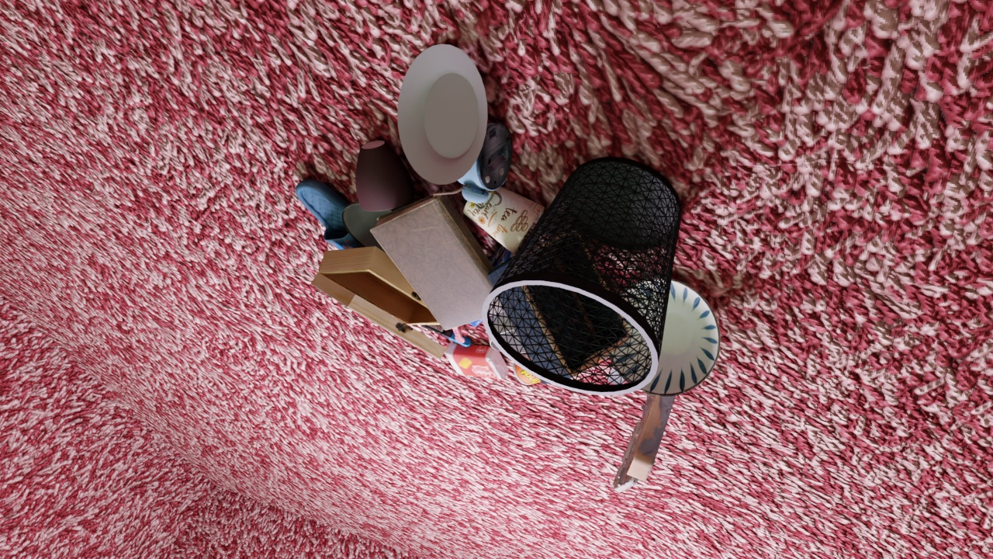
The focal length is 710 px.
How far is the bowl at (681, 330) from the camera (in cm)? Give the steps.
Opposite edges: (687, 285), (658, 395)
Actual span: about 17.1 cm
Span in the image = sqrt((687 - 658)^2 + (395 - 285)^2) = 114 px
Depth = focal length * actual span / span in the image = 710 * 17.1 / 114 = 106.5 cm
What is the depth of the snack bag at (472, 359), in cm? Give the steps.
Opposite edges: (446, 358), (506, 363)
Actual span: about 12.2 cm
Span in the image = sqrt((506 - 446)^2 + (363 - 358)^2) = 60 px
Depth = focal length * actual span / span in the image = 710 * 12.2 / 60 = 144.4 cm
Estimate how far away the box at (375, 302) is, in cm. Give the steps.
Opposite edges: (317, 272), (444, 348)
Actual span: about 26.3 cm
Span in the image = sqrt((444 - 317)^2 + (348 - 272)^2) = 148 px
Depth = focal length * actual span / span in the image = 710 * 26.3 / 148 = 126.2 cm
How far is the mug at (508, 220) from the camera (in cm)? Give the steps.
Opposite edges: (467, 201), (523, 239)
Actual span: about 10.1 cm
Span in the image = sqrt((523 - 467)^2 + (239 - 201)^2) = 68 px
Depth = focal length * actual span / span in the image = 710 * 10.1 / 68 = 105.5 cm
